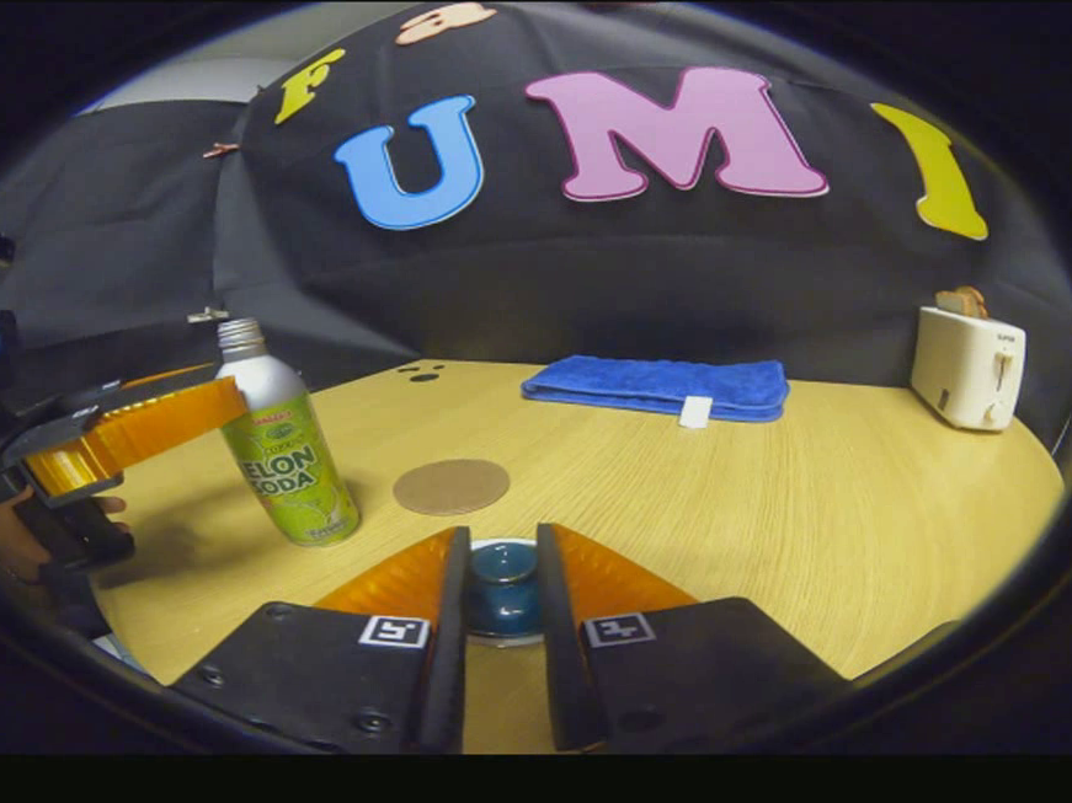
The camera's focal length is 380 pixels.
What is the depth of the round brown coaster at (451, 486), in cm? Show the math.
Physical size: about 10.1 cm
Edge pixels: (394, 492), (510, 482)
Size in pixels = sqrt((510 - 394)^2 + (492 - 482)^2) = 116 px
Distance = focal length * physical size / size in pixels = 380 * 10.1 / 116 = 33.1 cm
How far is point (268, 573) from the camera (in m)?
0.20
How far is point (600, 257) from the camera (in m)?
0.47
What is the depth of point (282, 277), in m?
0.67
